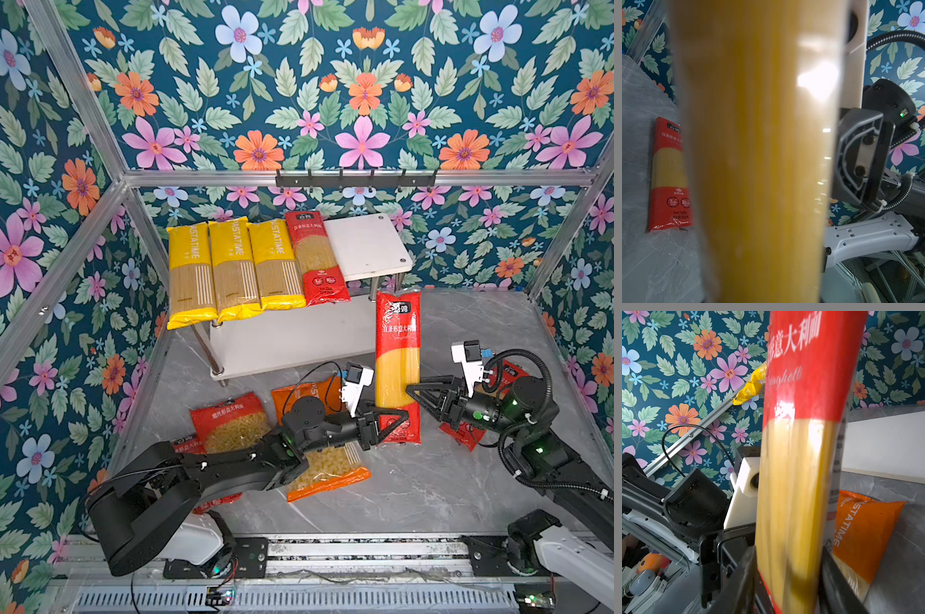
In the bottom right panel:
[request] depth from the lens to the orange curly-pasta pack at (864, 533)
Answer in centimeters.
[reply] approximately 31.1 cm
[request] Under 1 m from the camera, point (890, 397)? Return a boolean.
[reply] true
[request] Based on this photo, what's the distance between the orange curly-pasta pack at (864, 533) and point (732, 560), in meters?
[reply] approximately 0.269 m
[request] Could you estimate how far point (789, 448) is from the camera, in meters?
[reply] approximately 0.085 m
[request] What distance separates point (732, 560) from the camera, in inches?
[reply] approximately 5.8 in
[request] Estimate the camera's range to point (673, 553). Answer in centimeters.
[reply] approximately 73.0 cm
